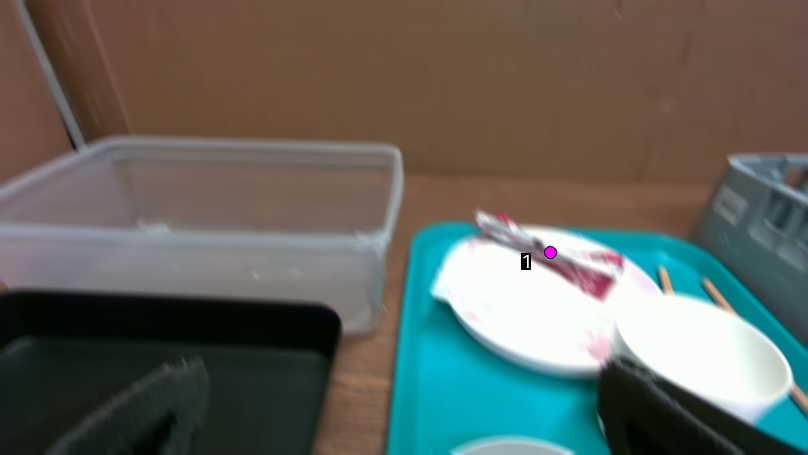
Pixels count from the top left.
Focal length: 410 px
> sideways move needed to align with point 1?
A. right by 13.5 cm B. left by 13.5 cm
A
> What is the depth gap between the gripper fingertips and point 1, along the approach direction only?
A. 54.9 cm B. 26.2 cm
B
